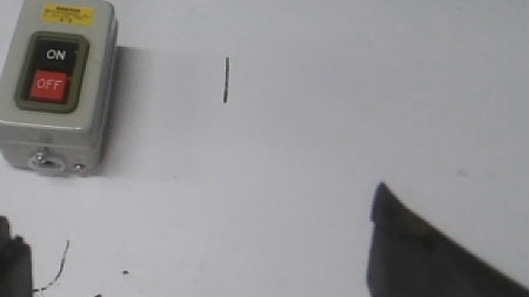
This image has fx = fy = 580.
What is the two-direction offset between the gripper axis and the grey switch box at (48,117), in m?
Left by 0.076 m; down by 0.048 m.
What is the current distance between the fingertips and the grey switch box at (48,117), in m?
Approximately 0.205 m.
